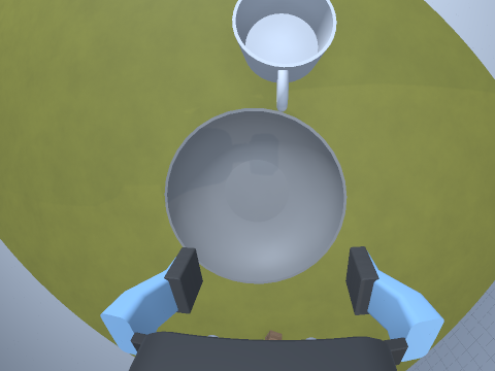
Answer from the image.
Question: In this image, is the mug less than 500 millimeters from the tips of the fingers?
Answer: Yep

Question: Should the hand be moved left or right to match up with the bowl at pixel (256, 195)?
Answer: Left

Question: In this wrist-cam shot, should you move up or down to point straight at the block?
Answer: Down

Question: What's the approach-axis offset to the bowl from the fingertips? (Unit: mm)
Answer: Approx. 175 millimeters

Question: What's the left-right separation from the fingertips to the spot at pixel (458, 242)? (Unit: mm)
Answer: Right: 281 millimeters

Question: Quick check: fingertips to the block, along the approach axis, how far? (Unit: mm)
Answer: Approx. 139 millimeters

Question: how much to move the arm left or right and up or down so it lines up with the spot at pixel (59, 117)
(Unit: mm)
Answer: Left: 326 millimeters, up: 87 millimeters

